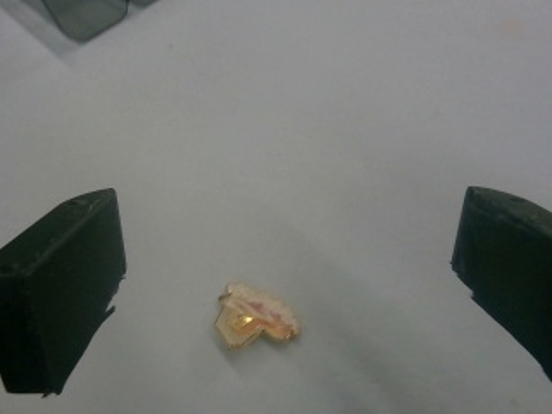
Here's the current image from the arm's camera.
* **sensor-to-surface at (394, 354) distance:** 6 in
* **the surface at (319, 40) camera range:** 10 in
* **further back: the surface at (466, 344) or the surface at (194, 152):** The surface at (194, 152)
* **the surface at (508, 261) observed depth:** 3 in
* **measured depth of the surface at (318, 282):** 7 in
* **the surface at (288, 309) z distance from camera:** 6 in
